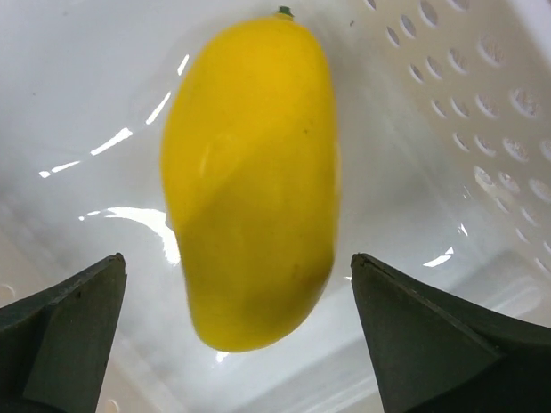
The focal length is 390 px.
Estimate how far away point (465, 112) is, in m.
0.118
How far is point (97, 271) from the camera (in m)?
0.128
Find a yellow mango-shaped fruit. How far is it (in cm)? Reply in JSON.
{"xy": [255, 173], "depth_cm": 11.6}
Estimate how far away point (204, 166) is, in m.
0.119
